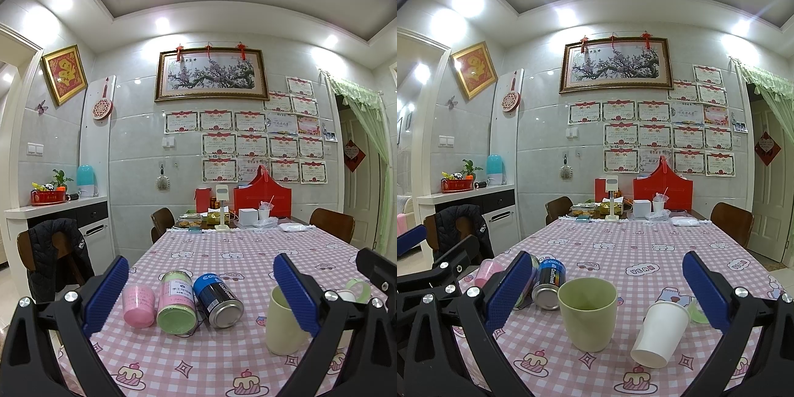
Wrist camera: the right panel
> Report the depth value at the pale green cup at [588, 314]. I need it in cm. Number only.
19.3
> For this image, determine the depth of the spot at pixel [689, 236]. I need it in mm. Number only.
703
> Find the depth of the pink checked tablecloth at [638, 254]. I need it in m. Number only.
0.583
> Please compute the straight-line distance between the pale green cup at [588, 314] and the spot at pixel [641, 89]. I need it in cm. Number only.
159.3
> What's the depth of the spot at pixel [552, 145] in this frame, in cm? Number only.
156.9
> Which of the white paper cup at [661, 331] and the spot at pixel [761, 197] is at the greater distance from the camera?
spot at pixel [761, 197]
